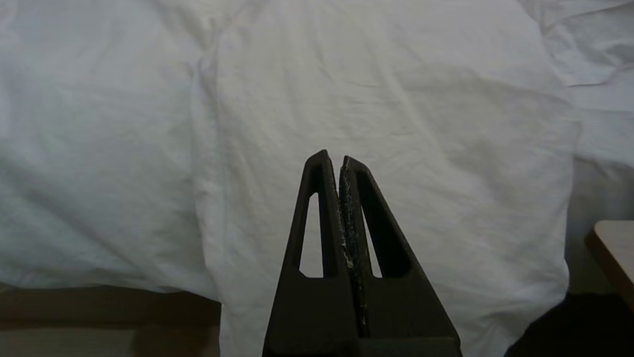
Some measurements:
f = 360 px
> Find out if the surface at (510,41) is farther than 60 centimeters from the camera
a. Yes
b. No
b
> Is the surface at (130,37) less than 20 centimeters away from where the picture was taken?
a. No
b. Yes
a
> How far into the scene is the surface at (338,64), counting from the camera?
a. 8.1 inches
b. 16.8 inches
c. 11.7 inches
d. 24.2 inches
c
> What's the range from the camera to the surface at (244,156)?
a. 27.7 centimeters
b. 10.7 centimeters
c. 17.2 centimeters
a
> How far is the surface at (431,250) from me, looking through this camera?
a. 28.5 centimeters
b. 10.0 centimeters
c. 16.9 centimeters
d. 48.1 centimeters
a
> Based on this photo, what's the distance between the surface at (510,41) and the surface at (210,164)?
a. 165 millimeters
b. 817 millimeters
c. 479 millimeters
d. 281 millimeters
d
